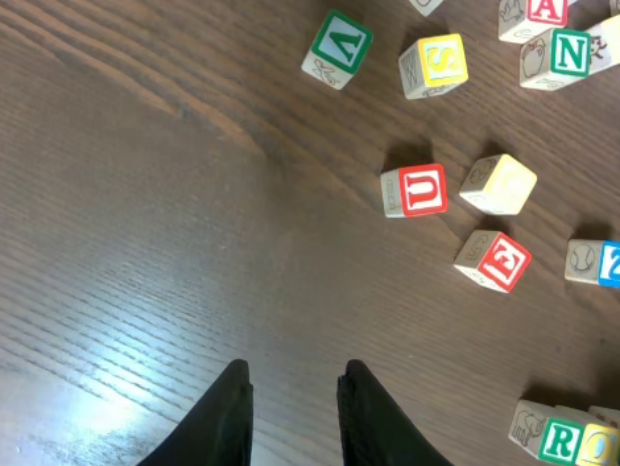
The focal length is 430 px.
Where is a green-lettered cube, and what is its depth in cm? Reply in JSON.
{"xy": [337, 53], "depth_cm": 25.3}
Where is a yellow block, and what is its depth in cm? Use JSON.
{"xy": [442, 48], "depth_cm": 26.3}
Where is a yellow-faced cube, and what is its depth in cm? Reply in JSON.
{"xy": [501, 180], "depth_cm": 27.2}
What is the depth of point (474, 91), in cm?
30.1
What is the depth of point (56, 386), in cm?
26.2
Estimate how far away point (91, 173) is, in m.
0.262
